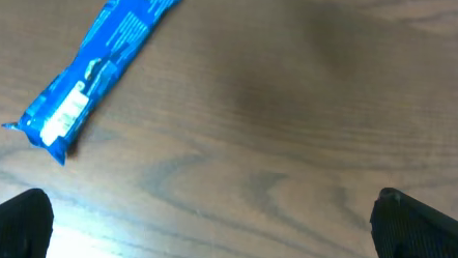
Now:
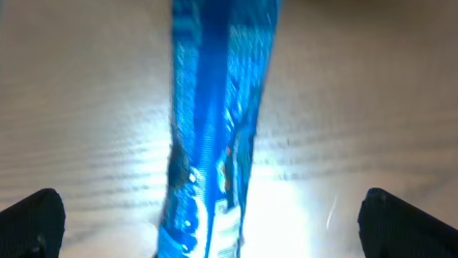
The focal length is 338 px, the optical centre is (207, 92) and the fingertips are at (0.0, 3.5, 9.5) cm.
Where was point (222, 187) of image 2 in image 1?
[86, 75]
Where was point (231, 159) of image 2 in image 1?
[99, 68]
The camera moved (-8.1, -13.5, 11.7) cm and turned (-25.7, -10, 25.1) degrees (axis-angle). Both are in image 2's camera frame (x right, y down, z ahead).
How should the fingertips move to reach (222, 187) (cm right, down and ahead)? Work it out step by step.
In image 1: (86, 75)
Lens distortion: small
Corrected for the turn = (86, 75) rotated by (25.7, 10, -25.1) degrees = (111, -36)
Shift in y = -36 − 187 = -223 px
Pixels from centre = -36 − 92 = -128 px
Depth = (focal length × move down − pixels from centre × move ahead) ÷ shift = (338 × (-13.5) − (-128) × 11.7) ÷ (-223) = (-4563 − (-1497.6)) ÷ (-223) = -3065.4 ÷ (-223) = 13.7 cm
Right of the camera = (x − centre x) × depth ÷ focal length = (222 − 207) × 13.7 ÷ 338 = 0.6 cm
Down from the camera = (y − centre y) × depth ÷ focal length = (187 − 92) × 13.7 ÷ 338 = 3.9 cm
Offset = (right, down, depth) − fingertips = (0.6, 3.9, 13.7) − (0.0, 3.5, 9.5) = (0.6, 0.4, 4.2) cm
If I closed now, would that point be between the fingertips? no
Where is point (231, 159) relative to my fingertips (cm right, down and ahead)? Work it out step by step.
In image 1: (99, 68)
Lens distortion: small
Corrected for the turn = (99, 68) rotated by (25.7, 10, -25.1) degrees = (118, -49)
Shift in y = -49 − 159 = -208 px
Pixels from centre = -49 − 92 = -141 px
Depth = (focal length × move down − pixels from centre × move ahead) ÷ shift = (338 × (-13.5) − (-141) × 11.7) ÷ (-208) = (-4563 − (-1649.7)) ÷ (-208) = -2913.3 ÷ (-208) = 14.0 cm
Right of the camera = (x − centre x) × depth ÷ focal length = (231 − 207) × 14.0 ÷ 338 = 1.0 cm
Down from the camera = (y − centre y) × depth ÷ focal length = (159 − 92) × 14.0 ÷ 338 = 2.8 cm
Offset = (right, down, depth) − fingertips = (1.0, 2.8, 14.0) − (0.0, 3.5, 9.5) = (1.0, -0.7, 4.5) cm
If I closed now, would that point be between the fingertips? no
